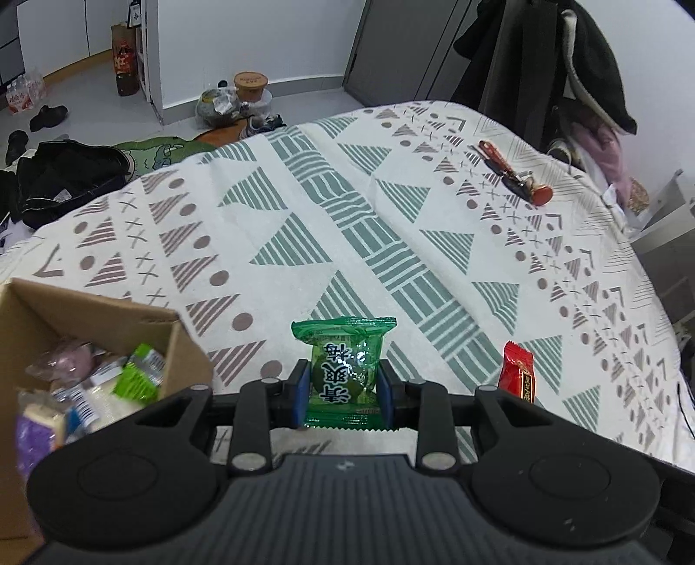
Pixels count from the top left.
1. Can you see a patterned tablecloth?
Yes
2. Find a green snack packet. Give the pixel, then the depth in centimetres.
(345, 369), 14.0 cm
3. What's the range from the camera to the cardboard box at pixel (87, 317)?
15.6 cm
